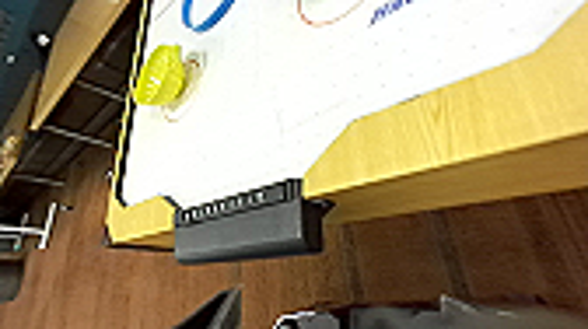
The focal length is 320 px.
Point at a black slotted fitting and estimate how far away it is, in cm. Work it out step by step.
Pixel: (243, 218)
Edge pixels: (248, 190), (254, 256)
Apparent span = sqrt((254 - 248)^2 + (256 - 190)^2) = 66 px
Real span: about 6.9 cm
Depth = focal length * real span / apparent span = 320 * 6.9 / 66 = 33.5 cm
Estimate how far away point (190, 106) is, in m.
0.541
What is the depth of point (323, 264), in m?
1.193
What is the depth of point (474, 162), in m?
0.217
